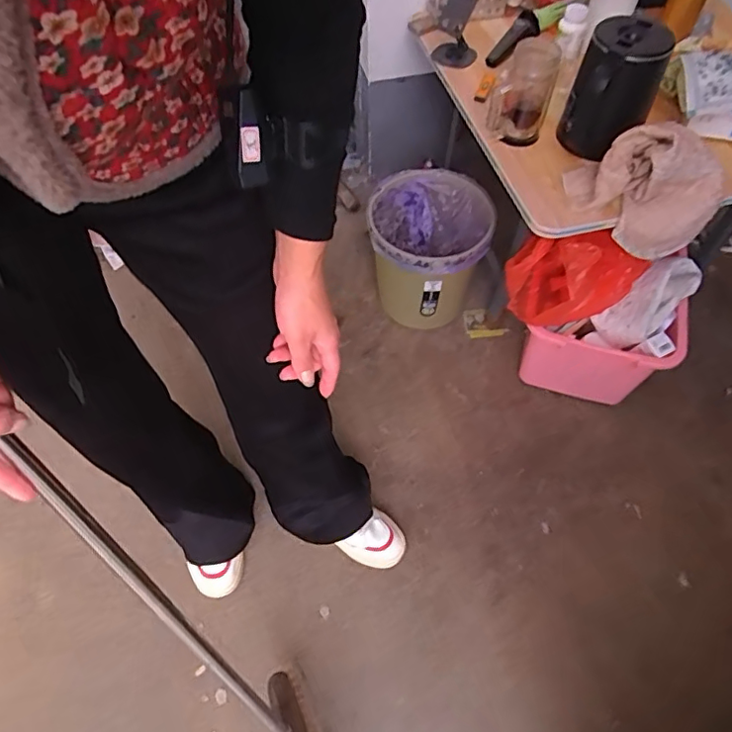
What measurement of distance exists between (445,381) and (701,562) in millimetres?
592

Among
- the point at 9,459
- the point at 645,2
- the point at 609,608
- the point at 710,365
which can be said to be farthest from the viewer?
the point at 710,365

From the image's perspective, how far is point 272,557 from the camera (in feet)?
3.37

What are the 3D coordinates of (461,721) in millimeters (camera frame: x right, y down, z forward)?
(154, 574, 885)

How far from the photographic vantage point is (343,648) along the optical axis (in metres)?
0.95

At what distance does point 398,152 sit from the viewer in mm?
1384

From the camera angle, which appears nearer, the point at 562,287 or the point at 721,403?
the point at 562,287

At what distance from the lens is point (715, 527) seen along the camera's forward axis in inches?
41.39

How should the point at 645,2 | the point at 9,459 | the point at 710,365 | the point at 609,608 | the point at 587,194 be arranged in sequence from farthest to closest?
the point at 710,365, the point at 645,2, the point at 609,608, the point at 587,194, the point at 9,459

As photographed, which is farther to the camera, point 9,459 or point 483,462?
point 483,462

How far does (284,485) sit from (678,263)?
81.7 centimetres

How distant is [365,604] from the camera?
0.99 m

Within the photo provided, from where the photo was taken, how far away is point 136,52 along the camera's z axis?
0.24 m

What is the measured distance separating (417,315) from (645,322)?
46.0cm

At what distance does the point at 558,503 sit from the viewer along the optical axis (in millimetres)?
1082

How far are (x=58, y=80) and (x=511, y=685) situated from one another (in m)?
1.01

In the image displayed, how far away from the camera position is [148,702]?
92.3cm

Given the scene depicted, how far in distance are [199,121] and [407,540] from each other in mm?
827

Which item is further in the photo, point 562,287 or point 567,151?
point 562,287

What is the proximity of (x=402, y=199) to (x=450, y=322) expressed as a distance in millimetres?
327

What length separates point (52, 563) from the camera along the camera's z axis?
1.02 metres

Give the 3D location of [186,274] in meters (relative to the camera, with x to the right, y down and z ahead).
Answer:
(-0.182, -0.093, 0.555)

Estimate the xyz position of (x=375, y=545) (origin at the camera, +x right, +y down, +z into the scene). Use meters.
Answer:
(0.017, 0.320, 0.979)
